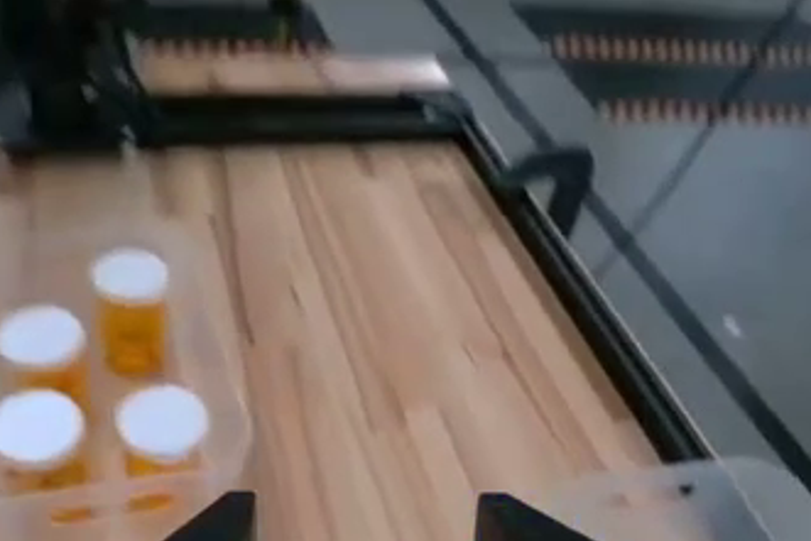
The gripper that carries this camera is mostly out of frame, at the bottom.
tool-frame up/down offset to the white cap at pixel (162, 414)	Down by 10 centimetres
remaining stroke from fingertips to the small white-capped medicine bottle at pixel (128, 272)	36 centimetres
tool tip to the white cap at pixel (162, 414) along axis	26 centimetres
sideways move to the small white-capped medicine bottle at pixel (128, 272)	Left by 11 centimetres
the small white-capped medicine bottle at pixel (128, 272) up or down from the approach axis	Down
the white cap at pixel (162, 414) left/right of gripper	Left
